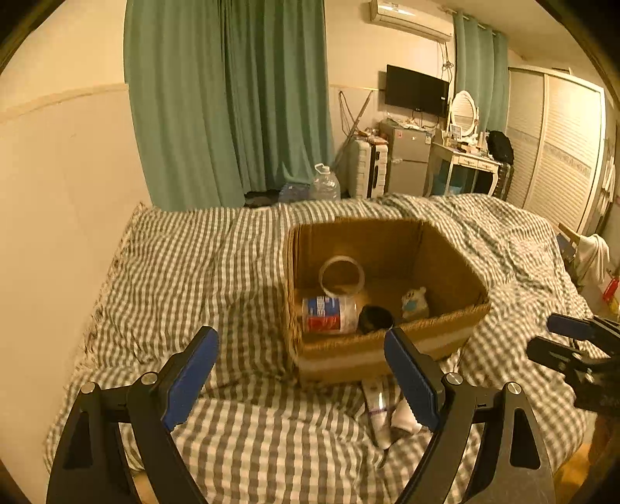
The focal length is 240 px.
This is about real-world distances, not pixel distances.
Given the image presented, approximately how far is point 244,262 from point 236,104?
2.08m

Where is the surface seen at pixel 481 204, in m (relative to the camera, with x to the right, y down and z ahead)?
(0.713, -0.239, 0.719)

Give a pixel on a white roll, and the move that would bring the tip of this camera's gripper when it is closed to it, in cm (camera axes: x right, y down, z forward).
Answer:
[403, 417], offset (13.6, 16.6, 11.7)

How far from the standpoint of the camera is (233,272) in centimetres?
50.9

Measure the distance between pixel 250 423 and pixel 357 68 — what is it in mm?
2578

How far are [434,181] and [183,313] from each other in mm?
2559

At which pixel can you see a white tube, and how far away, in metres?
[375, 399], 0.306 metres

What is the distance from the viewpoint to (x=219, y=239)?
602 millimetres

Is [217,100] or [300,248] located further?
[217,100]

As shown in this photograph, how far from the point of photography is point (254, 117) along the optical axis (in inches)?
77.24

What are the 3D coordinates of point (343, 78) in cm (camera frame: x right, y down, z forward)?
(40.6, -177.6, 173.2)

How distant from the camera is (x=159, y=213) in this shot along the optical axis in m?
0.68

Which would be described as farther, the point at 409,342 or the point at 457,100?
the point at 457,100

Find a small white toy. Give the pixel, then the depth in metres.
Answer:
[415, 302], 0.392 metres

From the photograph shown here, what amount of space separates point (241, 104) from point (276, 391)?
94.37 inches

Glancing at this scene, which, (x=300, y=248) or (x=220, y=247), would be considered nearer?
(x=300, y=248)

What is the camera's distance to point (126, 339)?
0.37 metres

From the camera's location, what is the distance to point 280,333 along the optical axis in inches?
15.26

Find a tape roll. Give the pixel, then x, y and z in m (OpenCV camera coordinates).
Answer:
(342, 275), at (0.083, 0.021, 0.475)

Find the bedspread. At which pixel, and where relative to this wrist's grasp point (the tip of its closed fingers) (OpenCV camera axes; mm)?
[194,279], offset (-239, -3, 367)

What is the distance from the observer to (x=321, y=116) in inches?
76.15

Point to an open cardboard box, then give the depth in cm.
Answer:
[365,358], 25.1 cm

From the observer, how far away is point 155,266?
1.610 feet
